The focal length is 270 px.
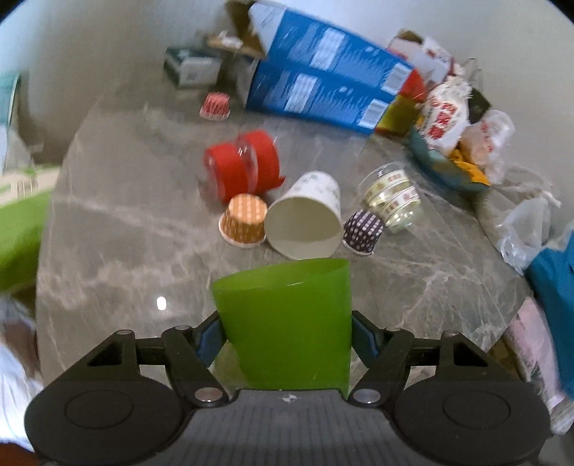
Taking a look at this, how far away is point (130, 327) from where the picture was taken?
6.90 inches

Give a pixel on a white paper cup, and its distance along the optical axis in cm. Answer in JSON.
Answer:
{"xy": [305, 222], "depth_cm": 23.7}

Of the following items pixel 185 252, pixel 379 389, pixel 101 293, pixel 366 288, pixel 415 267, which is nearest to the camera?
pixel 379 389

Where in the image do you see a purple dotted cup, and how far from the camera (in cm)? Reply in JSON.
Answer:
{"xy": [362, 229], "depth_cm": 28.7}

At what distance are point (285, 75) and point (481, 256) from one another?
0.506 meters

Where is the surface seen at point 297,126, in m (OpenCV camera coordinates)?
(0.021, -0.241, 0.464)

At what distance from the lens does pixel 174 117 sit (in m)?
0.362

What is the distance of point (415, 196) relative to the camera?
32.0cm

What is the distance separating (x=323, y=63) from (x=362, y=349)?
479 mm

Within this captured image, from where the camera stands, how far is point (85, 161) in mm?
253

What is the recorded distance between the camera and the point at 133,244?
21.7 centimetres

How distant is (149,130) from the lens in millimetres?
324

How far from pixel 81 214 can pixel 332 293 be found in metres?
0.255

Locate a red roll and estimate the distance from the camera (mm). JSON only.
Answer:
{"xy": [241, 168], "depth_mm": 250}

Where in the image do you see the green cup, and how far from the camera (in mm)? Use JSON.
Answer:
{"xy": [287, 323], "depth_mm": 110}

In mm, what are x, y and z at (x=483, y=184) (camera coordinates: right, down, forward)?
(437, -155, 462)

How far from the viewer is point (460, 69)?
2.017ft

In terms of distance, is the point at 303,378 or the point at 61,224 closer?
the point at 303,378

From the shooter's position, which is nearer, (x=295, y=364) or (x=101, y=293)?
(x=295, y=364)

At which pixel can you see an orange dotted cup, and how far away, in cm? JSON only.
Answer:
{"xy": [246, 220], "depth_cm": 23.8}

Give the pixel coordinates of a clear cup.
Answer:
(393, 197)

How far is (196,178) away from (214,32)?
0.484 m

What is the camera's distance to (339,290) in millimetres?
118
